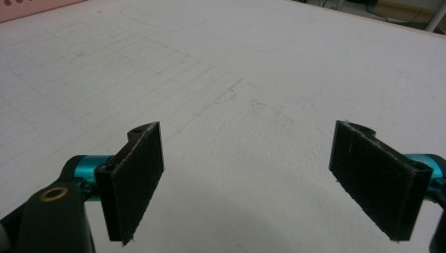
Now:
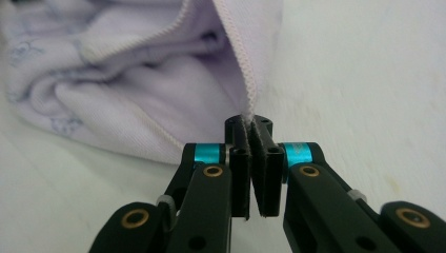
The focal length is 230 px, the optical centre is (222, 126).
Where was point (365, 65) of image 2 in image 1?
[331, 91]
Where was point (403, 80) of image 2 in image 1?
[360, 102]
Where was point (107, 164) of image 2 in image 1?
hidden
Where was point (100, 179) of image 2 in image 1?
hidden
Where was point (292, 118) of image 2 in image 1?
[273, 126]
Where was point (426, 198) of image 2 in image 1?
hidden
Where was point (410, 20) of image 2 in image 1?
[365, 62]
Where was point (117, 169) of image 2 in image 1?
hidden
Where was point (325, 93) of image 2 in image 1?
[299, 109]
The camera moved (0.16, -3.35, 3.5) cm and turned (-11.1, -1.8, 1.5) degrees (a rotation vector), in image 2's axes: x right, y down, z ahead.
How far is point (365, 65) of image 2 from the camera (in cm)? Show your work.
In image 1: (331, 91)
Lens distortion: small
Corrected for the turn = (331, 91) rotated by (11.1, 1.8, -1.5) degrees = (344, 39)
Shift in y = 39 - 65 = -26 px
Pixels from centre = 39 - 126 = -87 px
Depth = (focal length * move down - pixels from centre * move ahead) / shift = (230 * (-3.35) - (-87) * 3.5) / (-26) = (-770.5 - (-304.5)) / (-26) = -466 / (-26) = 17.9 cm
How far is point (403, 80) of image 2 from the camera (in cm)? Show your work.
In image 1: (360, 102)
Lens distortion: small
Corrected for the turn = (360, 102) rotated by (11.1, 1.8, -1.5) degrees = (375, 50)
Shift in y = 50 - 80 = -30 px
Pixels from centre = 50 - 126 = -76 px
Depth = (focal length * move down - pixels from centre * move ahead) / shift = (230 * (-3.35) - (-76) * 3.5) / (-30) = (-770.5 - (-266)) / (-30) = -504.5 / (-30) = 16.8 cm
